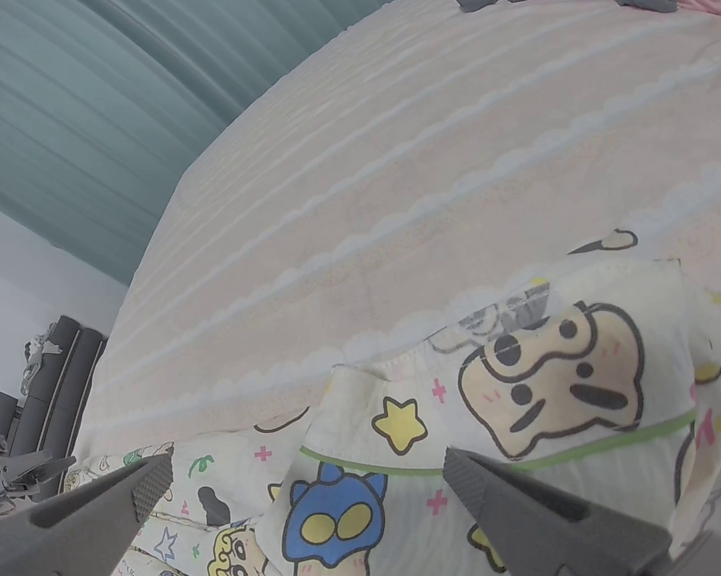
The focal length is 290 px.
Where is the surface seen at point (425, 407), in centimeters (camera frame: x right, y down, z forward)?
(2.5, 4.4, 10.3)

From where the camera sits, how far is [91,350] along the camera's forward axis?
135.4 cm

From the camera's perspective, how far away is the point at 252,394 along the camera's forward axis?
0.17 metres

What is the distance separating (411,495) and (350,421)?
38mm

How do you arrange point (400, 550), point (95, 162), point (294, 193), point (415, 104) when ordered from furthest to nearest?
point (95, 162), point (294, 193), point (415, 104), point (400, 550)

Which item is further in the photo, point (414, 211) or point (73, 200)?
point (73, 200)

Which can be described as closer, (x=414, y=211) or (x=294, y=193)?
(x=414, y=211)

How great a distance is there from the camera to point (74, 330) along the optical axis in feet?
4.35

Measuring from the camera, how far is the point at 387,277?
167 millimetres

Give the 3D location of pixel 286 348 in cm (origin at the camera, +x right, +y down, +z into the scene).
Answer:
(-4.7, 3.9, 18.0)

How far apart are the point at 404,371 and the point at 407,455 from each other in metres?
0.04

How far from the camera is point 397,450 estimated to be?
0.10 meters

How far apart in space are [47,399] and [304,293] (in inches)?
77.57

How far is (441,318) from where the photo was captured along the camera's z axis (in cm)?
13.6

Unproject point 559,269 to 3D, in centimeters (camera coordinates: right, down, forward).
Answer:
(8.7, -0.9, 11.7)

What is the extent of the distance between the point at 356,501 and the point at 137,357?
1.341 feet

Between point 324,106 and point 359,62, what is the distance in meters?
0.14

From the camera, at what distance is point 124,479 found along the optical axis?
2.03 inches

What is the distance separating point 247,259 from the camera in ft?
0.90

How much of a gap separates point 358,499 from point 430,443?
3.4 centimetres

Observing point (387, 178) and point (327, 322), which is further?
point (387, 178)

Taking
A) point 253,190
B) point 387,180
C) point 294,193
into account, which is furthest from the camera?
point 253,190

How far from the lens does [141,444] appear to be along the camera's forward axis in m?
0.22
